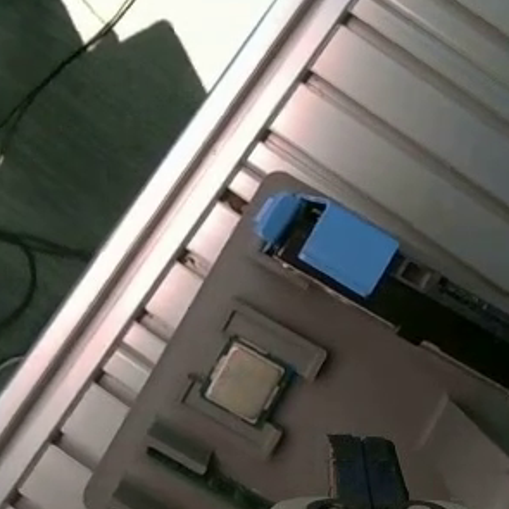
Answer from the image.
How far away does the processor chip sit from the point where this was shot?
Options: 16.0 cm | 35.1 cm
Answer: 35.1 cm
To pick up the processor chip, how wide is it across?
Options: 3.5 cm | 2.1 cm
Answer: 3.5 cm
